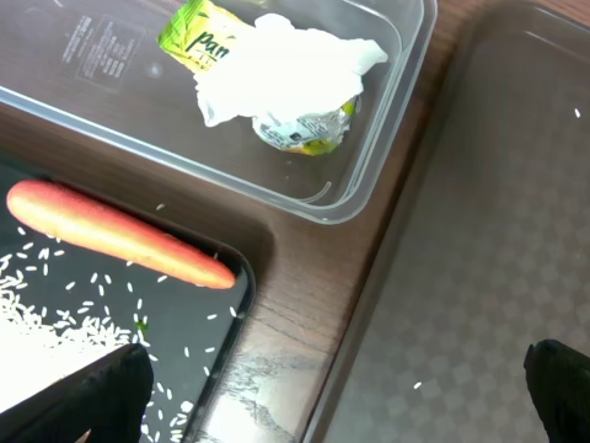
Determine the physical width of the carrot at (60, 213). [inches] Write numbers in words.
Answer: one inch
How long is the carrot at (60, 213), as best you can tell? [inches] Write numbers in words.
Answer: five inches
